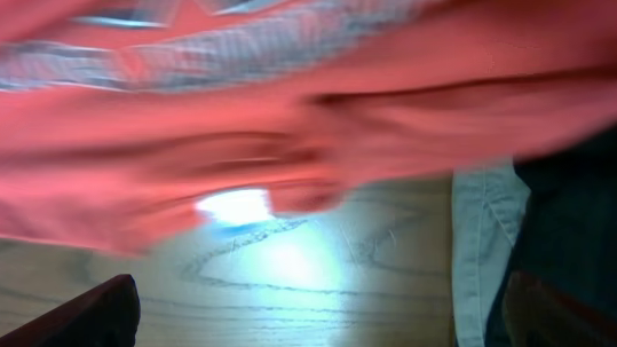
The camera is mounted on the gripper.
1. I'd like the distance from the camera to the surface at (325,276). (Unit: cm) Answer in a sentence.
It's 29.6 cm away.
2. The surface at (487,290) vs the surface at (78,241): is the first one nearer the camera?
yep
3. Check which of the surface at (577,109) and the surface at (473,298) is farther from the camera. Tell me briefly.
Looks like the surface at (473,298).
4. How far is the surface at (308,230) from where the picture was taken? (Unit: cm) Tell me briefly.
Roughly 28.5 cm from the viewpoint.
